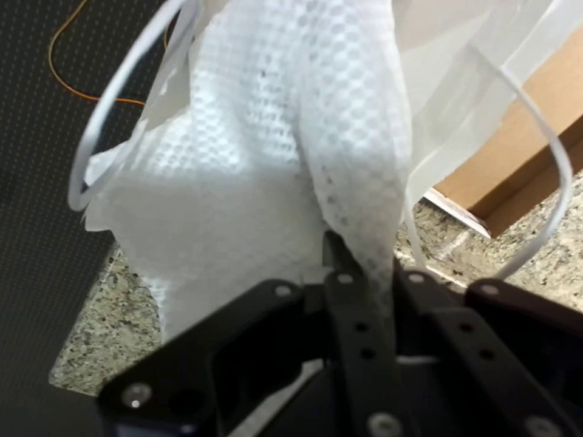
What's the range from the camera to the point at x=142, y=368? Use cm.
9.0 cm
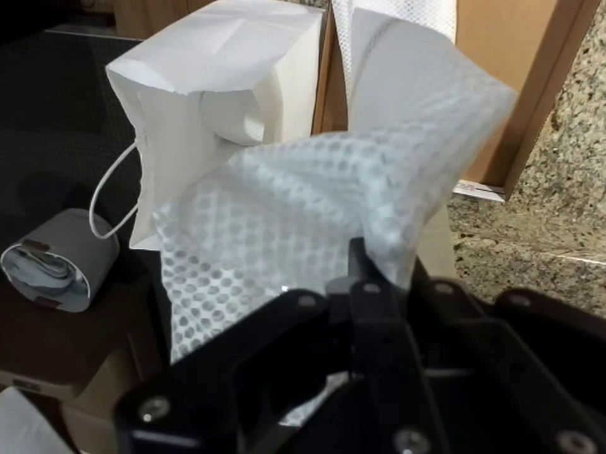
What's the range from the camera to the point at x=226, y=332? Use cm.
10.8 cm
